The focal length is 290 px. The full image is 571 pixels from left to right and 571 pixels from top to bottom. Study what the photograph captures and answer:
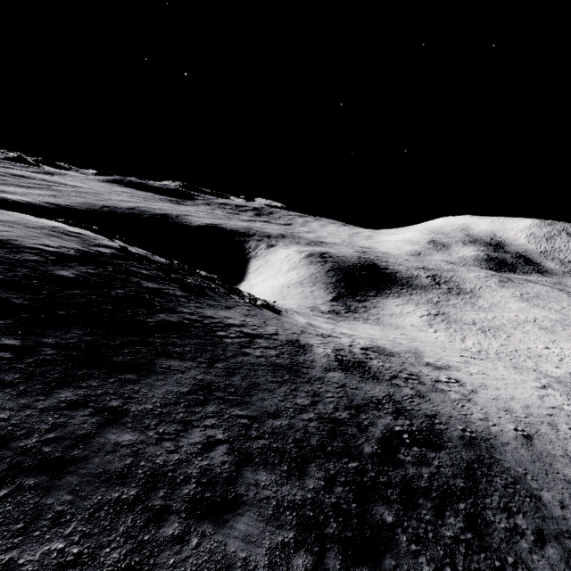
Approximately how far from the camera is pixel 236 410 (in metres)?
11.0

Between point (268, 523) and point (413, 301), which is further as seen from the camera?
point (413, 301)

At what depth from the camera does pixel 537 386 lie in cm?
2577

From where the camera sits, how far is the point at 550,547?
10.0 m

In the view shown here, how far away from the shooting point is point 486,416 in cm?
1780

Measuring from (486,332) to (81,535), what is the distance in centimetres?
6181

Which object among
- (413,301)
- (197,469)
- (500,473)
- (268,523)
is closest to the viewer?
(268,523)

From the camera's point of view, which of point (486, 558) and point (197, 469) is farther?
point (486, 558)

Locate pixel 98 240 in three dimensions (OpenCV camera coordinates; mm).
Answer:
(-15385, -3709, 23500)

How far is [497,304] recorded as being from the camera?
70312 mm

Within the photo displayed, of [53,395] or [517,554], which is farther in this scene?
[517,554]

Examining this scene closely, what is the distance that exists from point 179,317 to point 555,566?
708 inches

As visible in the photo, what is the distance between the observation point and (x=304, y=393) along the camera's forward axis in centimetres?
1398

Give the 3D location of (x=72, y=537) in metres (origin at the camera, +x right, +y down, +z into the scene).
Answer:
(-4.32, 5.12, 5.80)

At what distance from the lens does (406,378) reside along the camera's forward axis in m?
20.1

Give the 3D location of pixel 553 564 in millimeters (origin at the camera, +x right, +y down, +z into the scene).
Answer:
(8833, 9186, 9406)

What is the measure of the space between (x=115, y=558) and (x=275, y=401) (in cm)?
738

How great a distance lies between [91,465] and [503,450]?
726 inches

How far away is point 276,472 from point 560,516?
12275 mm

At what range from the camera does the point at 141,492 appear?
7070 millimetres

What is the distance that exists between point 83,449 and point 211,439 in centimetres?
351

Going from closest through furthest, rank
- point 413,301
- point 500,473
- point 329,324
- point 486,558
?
1. point 486,558
2. point 500,473
3. point 329,324
4. point 413,301

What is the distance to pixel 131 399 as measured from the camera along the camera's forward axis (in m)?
9.58
